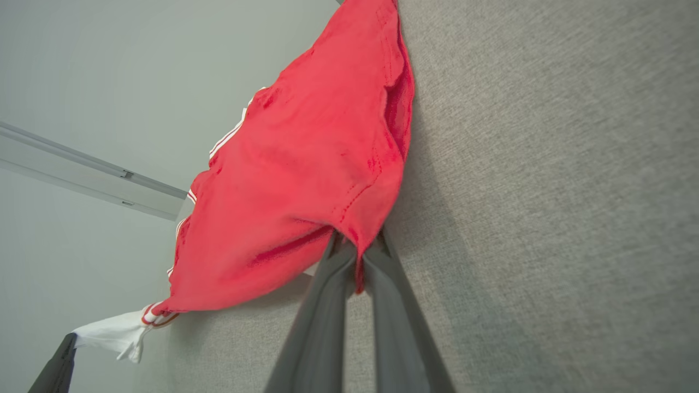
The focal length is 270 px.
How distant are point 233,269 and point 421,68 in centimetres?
20.5

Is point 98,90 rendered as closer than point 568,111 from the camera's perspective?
No

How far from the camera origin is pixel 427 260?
0.434 feet

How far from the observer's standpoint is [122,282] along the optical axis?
861 millimetres

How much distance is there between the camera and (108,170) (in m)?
0.990

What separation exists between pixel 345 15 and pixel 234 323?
1.066 ft

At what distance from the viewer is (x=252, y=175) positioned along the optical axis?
0.899 feet

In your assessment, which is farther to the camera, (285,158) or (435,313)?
(285,158)

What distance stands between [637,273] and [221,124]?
3.294 feet

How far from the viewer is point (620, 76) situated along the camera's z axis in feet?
0.326

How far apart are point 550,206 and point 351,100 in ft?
0.480

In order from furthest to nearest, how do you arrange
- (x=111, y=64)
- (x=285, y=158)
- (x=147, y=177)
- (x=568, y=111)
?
(x=147, y=177), (x=111, y=64), (x=285, y=158), (x=568, y=111)

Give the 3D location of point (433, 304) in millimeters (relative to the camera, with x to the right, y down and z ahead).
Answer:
(40, 51, 124)

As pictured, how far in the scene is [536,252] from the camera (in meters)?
0.103

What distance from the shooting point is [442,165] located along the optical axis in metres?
0.142

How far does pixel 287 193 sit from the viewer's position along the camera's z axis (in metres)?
0.211

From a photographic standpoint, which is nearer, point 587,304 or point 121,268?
point 587,304

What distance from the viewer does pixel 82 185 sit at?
907mm

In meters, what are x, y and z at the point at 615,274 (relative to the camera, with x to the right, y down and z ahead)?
(0.090, 0.027, 0.086)

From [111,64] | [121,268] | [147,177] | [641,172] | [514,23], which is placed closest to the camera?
[641,172]

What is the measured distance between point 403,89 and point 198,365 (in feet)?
1.069

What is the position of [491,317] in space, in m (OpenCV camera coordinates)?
(0.058, 0.050, 0.107)

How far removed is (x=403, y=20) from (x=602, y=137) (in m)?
0.174
